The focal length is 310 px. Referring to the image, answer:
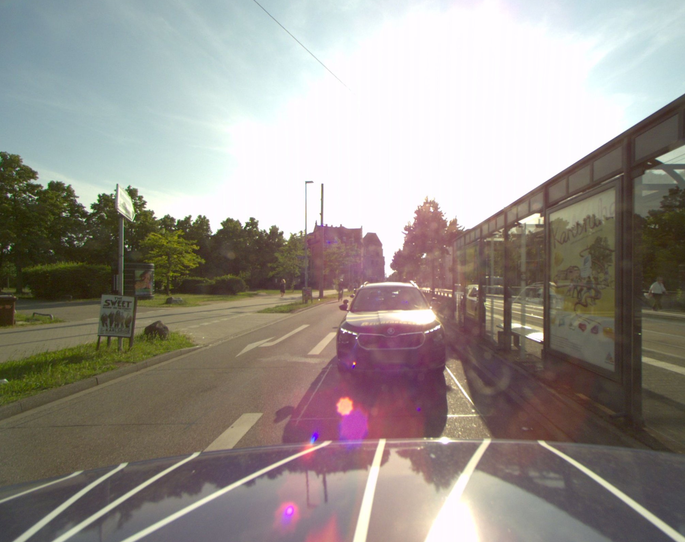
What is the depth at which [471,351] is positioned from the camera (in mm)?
6325

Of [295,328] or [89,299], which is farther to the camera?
[89,299]

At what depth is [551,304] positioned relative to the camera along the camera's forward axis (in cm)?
352

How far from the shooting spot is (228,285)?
3627 cm

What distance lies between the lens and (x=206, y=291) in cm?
3787

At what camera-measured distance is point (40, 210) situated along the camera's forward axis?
35.9 metres

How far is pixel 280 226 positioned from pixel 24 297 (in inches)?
1549

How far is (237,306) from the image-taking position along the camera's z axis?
20.1 meters

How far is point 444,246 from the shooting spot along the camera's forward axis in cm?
1643

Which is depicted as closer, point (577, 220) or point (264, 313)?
point (577, 220)

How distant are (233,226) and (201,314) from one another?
136ft

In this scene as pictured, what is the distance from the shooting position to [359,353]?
4355mm

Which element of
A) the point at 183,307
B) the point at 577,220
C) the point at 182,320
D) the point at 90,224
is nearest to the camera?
the point at 577,220

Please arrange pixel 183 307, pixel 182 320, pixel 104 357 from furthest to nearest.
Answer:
pixel 183 307 > pixel 182 320 > pixel 104 357

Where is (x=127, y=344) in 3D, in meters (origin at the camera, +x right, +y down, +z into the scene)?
(-4.38, 1.55, 7.08)

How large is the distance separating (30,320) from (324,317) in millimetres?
10818

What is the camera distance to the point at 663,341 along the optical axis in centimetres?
780

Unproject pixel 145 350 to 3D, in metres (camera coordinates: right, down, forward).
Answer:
(-4.50, 1.87, 7.85)

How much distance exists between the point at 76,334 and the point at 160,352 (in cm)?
427

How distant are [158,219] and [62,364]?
50845 millimetres

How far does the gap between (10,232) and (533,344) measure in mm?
42959

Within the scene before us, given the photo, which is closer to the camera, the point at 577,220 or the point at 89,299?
the point at 577,220

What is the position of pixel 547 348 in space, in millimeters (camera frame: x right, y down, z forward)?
(2597, 972, 3547)
